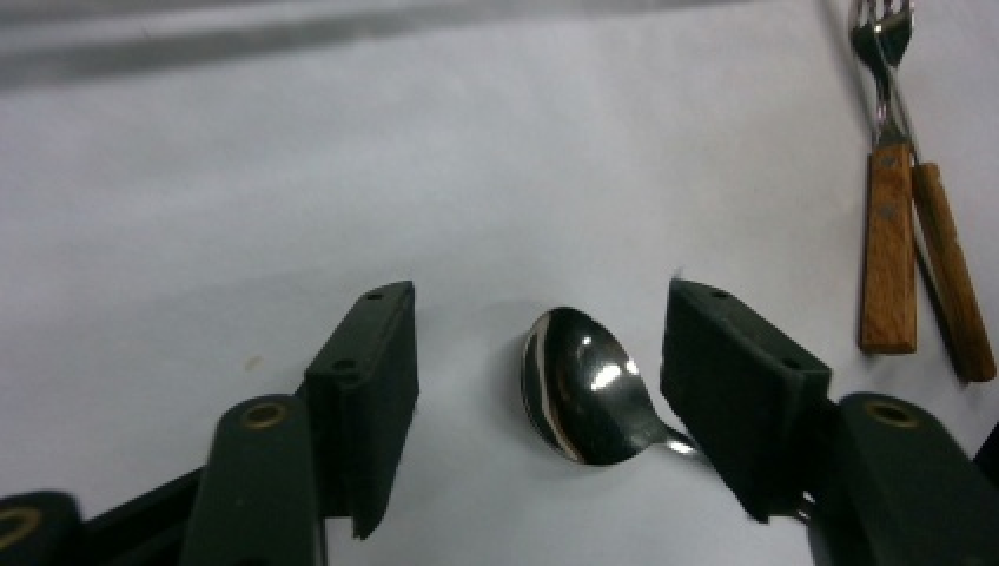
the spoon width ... 2.7 cm.
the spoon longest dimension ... 4.0 cm.
